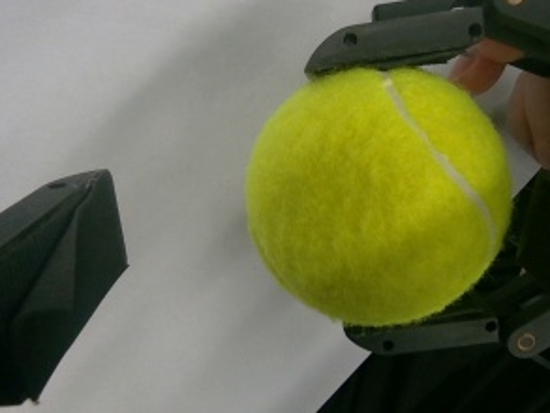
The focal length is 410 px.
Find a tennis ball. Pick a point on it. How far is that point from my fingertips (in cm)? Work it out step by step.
Where the fingertips would meet: pixel (322, 192), depth ≈ 10.8 cm
Tennis ball: pixel (380, 179), depth ≈ 8.9 cm
Forward = object depth - fingertip depth = 8.9 - 10.8 = -1.9 cm
Right of the fingertips ≈ 1.2 cm
Down from the fingertips ≈ -0.2 cm
Total distance = √(forward² + right² + down²) = √((-1.9)² + 1.2² + (-0.2)²) = 2.3 cm
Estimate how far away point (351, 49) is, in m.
0.103
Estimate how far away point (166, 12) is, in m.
0.154
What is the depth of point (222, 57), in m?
0.164
